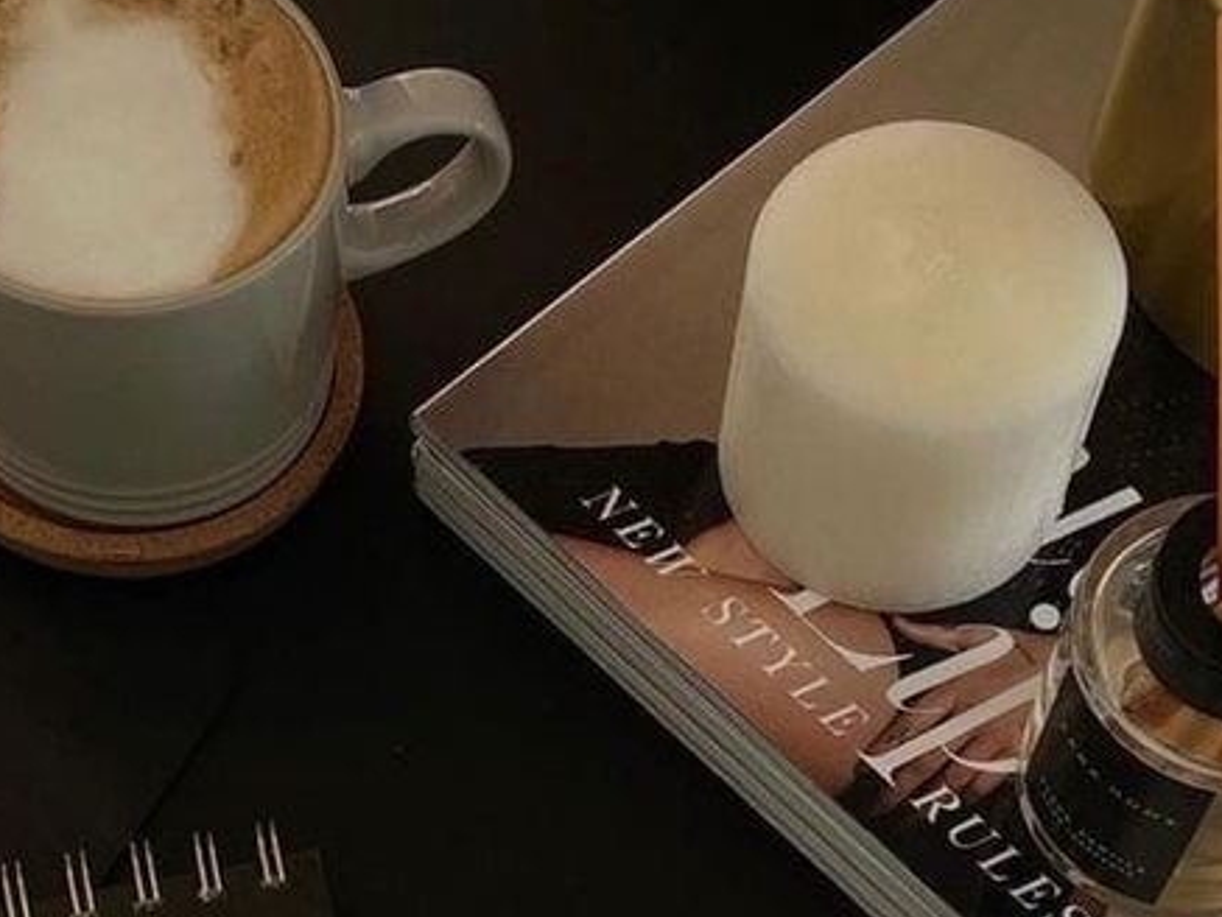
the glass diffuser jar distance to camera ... 28.6 in.
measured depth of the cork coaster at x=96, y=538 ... 31.2 in.
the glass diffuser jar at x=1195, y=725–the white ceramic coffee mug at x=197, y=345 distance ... 7.5 in.
